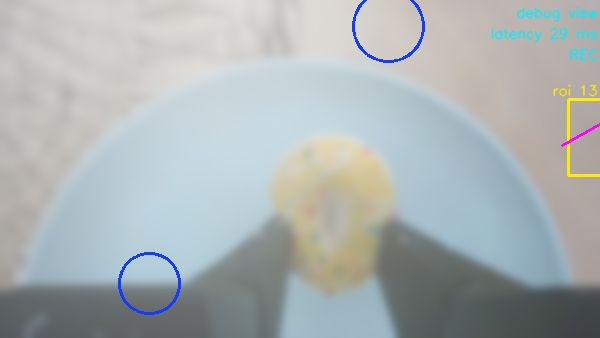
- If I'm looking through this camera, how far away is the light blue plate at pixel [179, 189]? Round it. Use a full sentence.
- From the viewpoint of this photo, the light blue plate at pixel [179, 189] is 11cm away.
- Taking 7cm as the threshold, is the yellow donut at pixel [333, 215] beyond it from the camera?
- Yes.
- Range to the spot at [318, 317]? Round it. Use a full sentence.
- The spot at [318, 317] is at a depth of 11cm.
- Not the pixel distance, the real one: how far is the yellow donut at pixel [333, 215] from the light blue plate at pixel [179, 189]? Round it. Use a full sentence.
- The distance from the yellow donut at pixel [333, 215] to the light blue plate at pixel [179, 189] is 6cm.
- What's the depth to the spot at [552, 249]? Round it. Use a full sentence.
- Looking through the camera, the spot at [552, 249] is about 10cm away.
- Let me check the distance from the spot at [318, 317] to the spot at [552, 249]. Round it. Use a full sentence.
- The spot at [552, 249] lies at a distance from the spot at [318, 317] of about 8cm.
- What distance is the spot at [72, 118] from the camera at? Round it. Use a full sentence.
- Measured from the camera, the spot at [72, 118] is 12cm away.
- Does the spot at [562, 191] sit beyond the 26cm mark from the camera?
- No.
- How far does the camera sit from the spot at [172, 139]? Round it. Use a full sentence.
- The distance between the lens and the spot at [172, 139] is 10cm.
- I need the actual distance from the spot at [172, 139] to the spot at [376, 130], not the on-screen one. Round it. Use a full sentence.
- As the crow flies, the spot at [172, 139] to the spot at [376, 130] is 7cm.
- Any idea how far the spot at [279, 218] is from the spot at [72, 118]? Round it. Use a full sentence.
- The straight-line distance between the spot at [279, 218] and the spot at [72, 118] is 10cm.
